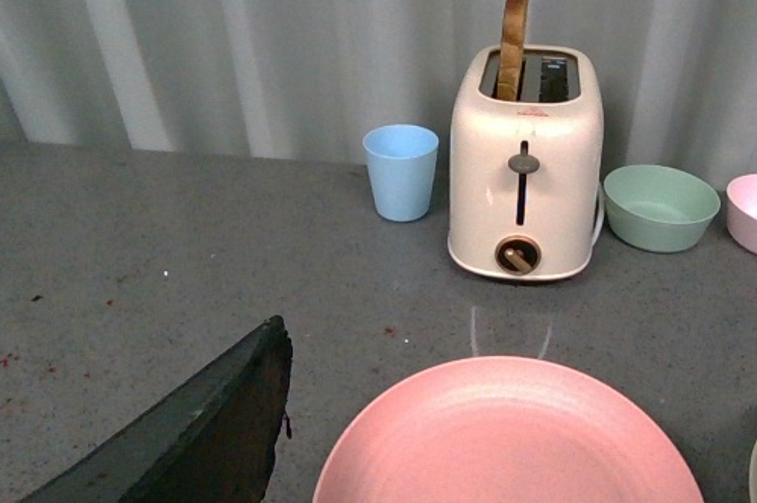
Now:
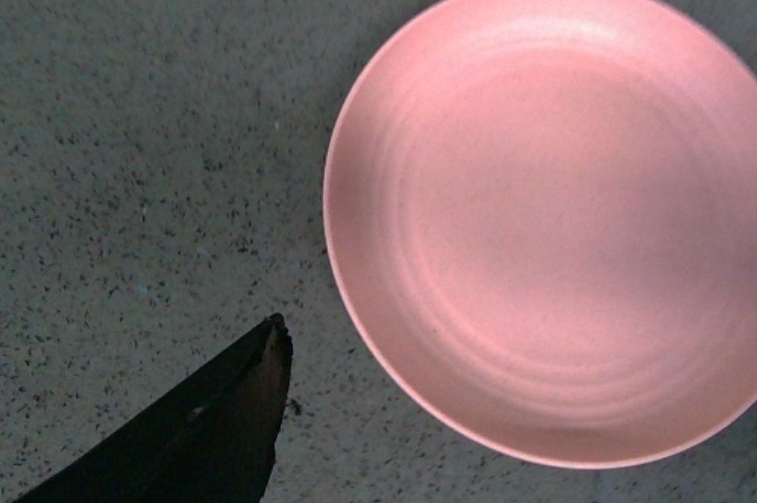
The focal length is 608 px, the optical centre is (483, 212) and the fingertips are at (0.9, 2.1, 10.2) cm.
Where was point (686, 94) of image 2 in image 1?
[603, 434]
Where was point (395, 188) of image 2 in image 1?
out of view
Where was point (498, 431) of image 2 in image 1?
out of view
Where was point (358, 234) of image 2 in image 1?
out of view
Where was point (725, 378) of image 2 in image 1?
out of view
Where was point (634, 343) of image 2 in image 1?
out of view
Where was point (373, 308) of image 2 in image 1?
out of view
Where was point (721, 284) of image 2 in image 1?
out of view
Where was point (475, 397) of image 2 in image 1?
out of view
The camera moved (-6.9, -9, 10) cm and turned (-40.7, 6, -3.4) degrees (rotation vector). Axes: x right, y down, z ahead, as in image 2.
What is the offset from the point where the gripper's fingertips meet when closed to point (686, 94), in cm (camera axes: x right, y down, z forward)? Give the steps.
Match in image 1: (603, 434)
Lens distortion: small
With the camera's turn undone = (603, 434) rotated by (40.7, -6, 3.4) degrees = (536, -12)
Parallax in x = 536 - 686 = -150 px
Pixels from centre = 536 - 483 = 53 px
Depth = (focal length * move right - pixels from centre * move ahead) / parallax = (608 * (-6.9) - 53 * 10) / (-150) = (-4195.2 - 530) / (-150) = -4725.2 / (-150) = 31.5 cm
Right of the camera = (x - centre x) * depth / focal length = (686 - 483) * 31.5 / 608 = 10.5 cm
Down from the camera = (y - centre y) * depth / focal length = (94 - 212) * 31.5 / 608 = -6.1 cm
From the fingertips = (right, down, depth) - fingertips = (10.5, -6.1, 31.5) - (0.9, 2.1, 10.2) = (9.6, -8.2, 21.3) cm
If I closed now, would that point be between the fingertips? no
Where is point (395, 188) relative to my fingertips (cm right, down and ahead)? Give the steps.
Match in image 1: out of view, so can't triangulate
Estimated depth: about 27.7 cm
Right of the camera = (x - centre x) * depth / focal length = (395 - 483) * 27.7 / 608 = -4.0 cm
Down from the camera = (y - centre y) * depth / focal length = (188 - 212) * 27.7 / 608 = -1.1 cm
From the fingertips = (right, down, depth) - fingertips = (-4.0, -1.1, 27.7) - (0.9, 2.1, 10.2) = (-4.9, -3.2, 17.5) cm
If I closed now, would that point be between the fingertips? no
